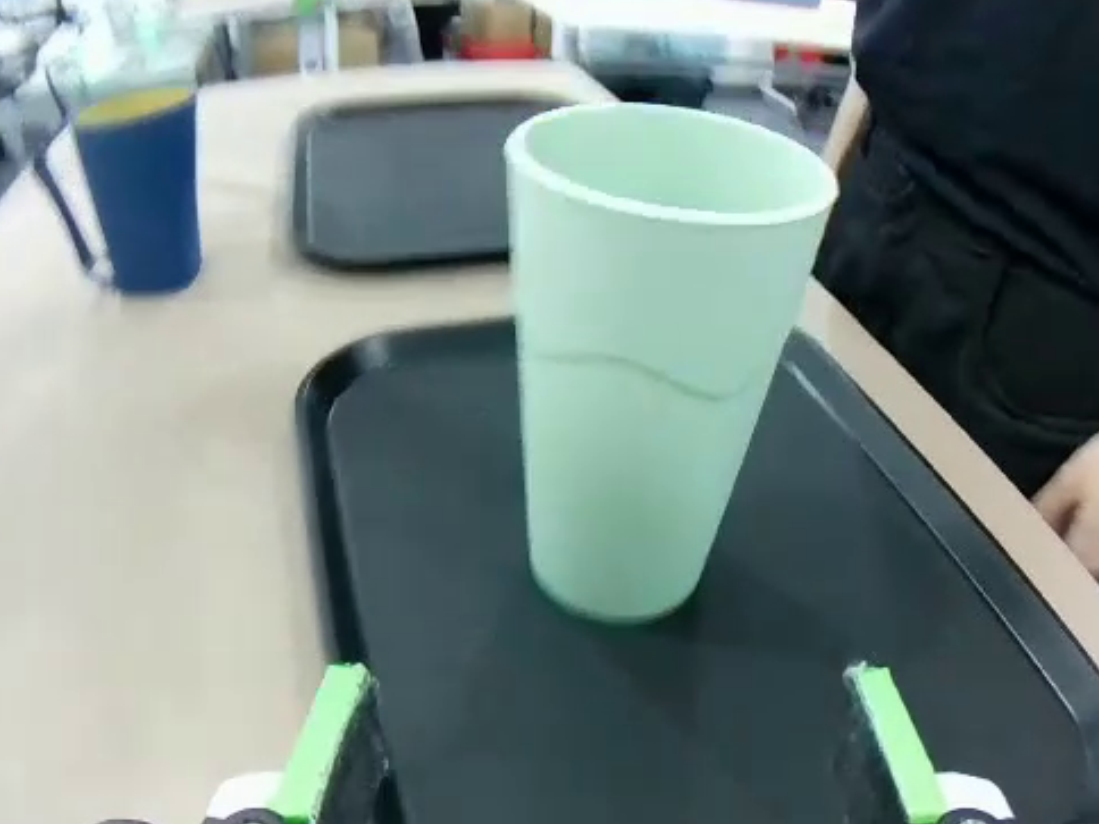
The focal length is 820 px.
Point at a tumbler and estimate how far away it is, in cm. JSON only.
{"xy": [661, 355], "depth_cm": 21.3}
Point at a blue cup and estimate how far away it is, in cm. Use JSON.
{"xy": [139, 182], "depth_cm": 38.3}
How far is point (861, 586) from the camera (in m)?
0.315
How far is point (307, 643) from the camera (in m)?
0.275
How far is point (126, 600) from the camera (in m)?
0.277
